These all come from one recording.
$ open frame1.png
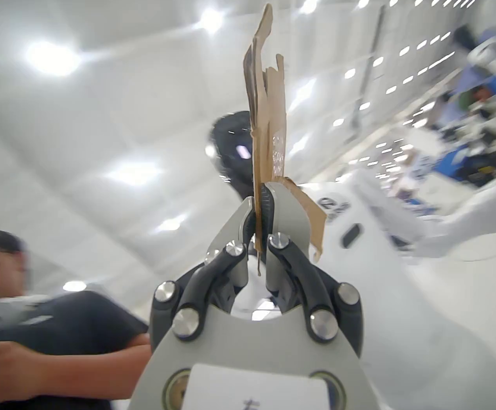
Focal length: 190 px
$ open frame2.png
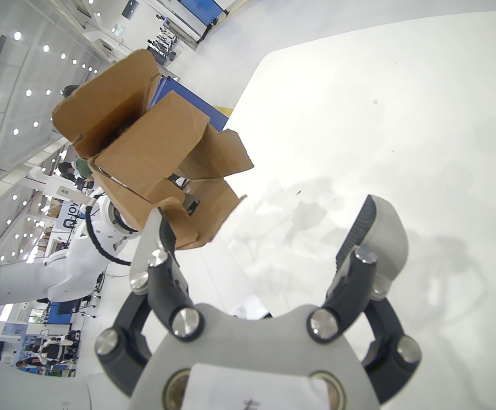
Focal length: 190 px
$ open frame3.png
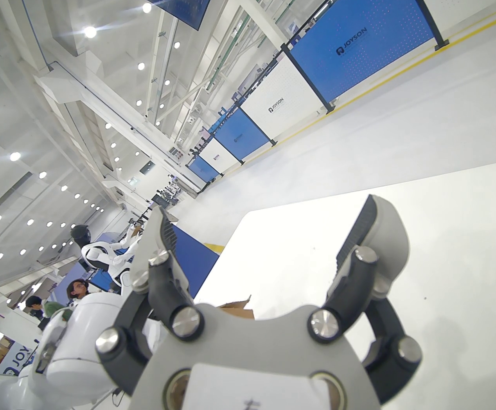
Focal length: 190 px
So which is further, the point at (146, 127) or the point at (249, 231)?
the point at (146, 127)
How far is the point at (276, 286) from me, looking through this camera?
51 centimeters
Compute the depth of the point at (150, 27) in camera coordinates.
329 centimeters
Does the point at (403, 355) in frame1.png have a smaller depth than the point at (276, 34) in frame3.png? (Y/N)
Y
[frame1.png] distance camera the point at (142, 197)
337 centimeters
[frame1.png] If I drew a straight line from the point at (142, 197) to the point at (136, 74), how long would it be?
194 centimeters
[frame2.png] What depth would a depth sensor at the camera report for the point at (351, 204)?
29 centimeters
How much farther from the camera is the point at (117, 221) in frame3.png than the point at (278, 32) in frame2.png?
361 centimeters
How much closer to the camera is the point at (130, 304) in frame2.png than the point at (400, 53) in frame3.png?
186 centimeters
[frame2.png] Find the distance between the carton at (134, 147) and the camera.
13 centimeters
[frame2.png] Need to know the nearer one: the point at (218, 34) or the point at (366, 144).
the point at (366, 144)
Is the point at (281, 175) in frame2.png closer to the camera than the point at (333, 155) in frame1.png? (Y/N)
Y
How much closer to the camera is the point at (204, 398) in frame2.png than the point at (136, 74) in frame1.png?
242 centimeters
